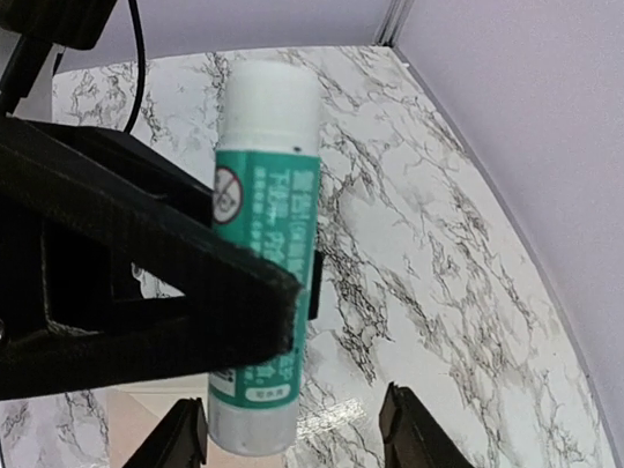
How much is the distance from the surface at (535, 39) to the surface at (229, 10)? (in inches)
19.6 in
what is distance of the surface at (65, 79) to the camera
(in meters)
0.500 m
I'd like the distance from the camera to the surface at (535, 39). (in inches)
18.8 in
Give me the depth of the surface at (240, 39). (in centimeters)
66.4 cm
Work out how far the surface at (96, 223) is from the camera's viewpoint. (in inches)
2.4 in
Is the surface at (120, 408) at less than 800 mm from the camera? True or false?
true
